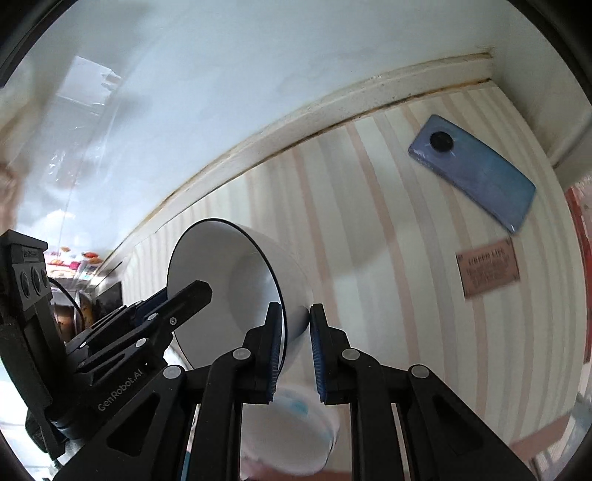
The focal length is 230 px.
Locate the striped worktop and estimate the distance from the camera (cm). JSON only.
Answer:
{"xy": [389, 229], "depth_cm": 21.0}

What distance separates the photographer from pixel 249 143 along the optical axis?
0.259 meters

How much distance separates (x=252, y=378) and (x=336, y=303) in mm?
170

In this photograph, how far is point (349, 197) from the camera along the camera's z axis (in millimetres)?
233

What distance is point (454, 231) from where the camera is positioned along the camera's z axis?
0.177m

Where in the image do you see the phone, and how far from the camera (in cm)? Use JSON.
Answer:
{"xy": [474, 172], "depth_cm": 16.5}

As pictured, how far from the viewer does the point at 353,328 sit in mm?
216

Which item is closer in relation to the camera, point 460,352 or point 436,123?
point 460,352

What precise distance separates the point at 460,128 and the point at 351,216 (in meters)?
0.163

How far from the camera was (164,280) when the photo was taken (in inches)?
15.34

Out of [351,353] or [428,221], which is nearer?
[351,353]

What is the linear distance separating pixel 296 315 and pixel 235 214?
0.756 ft

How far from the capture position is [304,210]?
25.7 cm

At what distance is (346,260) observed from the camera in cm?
22.8

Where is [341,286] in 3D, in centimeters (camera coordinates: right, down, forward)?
(4.8, 3.6, 22.8)

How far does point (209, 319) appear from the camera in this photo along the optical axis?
0.163 meters

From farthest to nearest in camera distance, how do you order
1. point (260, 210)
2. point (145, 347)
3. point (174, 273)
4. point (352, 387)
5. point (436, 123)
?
point (260, 210) → point (436, 123) → point (174, 273) → point (145, 347) → point (352, 387)

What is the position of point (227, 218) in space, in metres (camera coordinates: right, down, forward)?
(-0.096, -0.048, 0.317)

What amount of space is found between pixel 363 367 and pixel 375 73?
0.261 meters

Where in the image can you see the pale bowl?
(292, 433)
